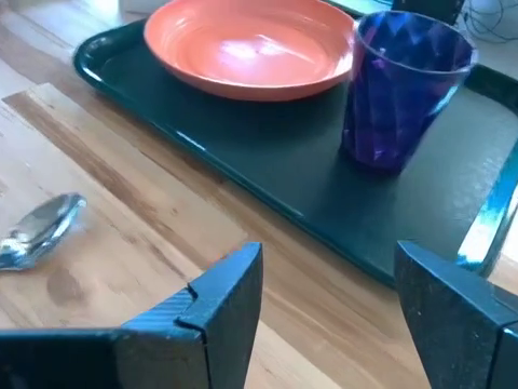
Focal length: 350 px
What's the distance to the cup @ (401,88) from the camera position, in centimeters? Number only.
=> 25.1
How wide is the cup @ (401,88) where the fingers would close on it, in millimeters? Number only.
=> 77
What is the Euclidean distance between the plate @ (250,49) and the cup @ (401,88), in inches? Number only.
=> 9.4
